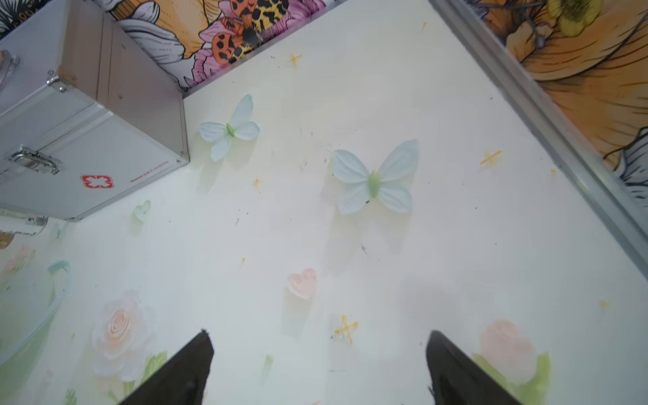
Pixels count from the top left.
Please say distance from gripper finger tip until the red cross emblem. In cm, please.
Around 43.1 cm

